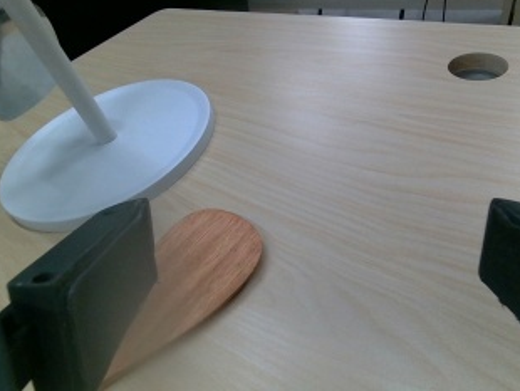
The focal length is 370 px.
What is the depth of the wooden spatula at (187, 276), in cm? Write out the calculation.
True span ≈ 9.9 cm
Edge pixels: (124, 340), (244, 220)
Apparent span = √((244 - 124)² + (340 - 220)²) = 170 px
Distance = focal length × true span / apparent span = 370 × 9.9 / 170 = 21.5 cm
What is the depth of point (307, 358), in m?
0.184
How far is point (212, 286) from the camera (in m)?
0.217
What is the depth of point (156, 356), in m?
0.200
